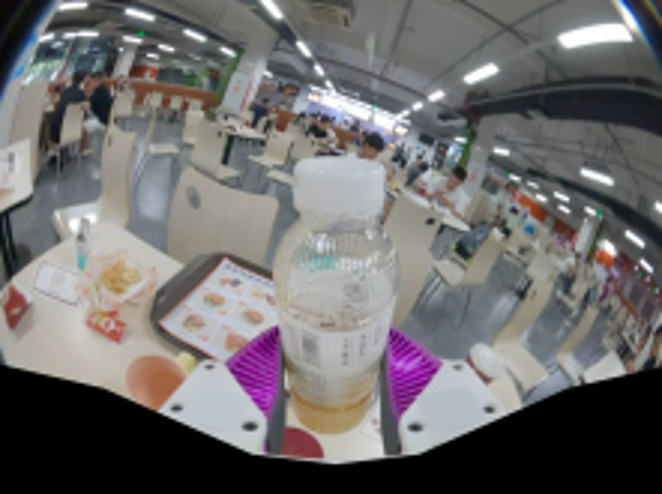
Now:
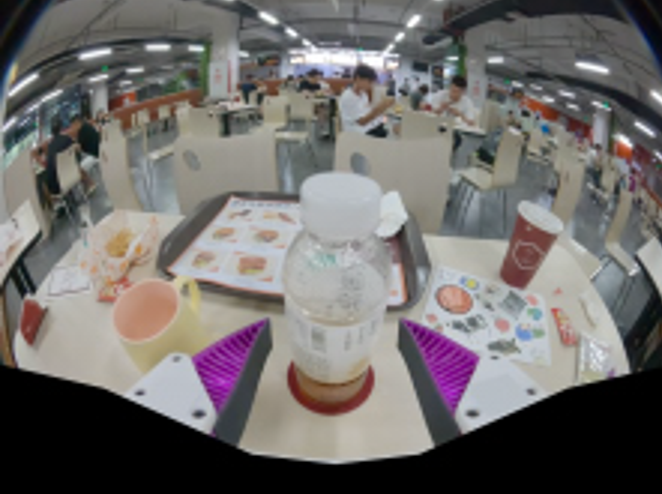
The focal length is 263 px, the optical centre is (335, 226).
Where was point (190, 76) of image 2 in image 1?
[212, 76]
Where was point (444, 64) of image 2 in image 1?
[451, 143]
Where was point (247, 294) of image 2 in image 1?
hidden
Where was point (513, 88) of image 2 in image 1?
[509, 180]
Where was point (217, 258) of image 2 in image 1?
[206, 327]
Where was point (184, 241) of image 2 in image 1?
[177, 296]
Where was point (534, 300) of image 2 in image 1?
hidden
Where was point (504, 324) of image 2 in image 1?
hidden
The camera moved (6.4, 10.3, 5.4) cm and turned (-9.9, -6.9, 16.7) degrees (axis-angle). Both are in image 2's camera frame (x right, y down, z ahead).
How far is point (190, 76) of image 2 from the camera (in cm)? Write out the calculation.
In image 1: (212, 76)
Lens distortion: too large to triangulate
Estimated depth ≈ 567.6 cm
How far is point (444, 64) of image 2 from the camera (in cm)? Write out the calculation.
In image 1: (451, 143)
Lens distortion: too large to triangulate
Estimated depth ≈ 610.0 cm
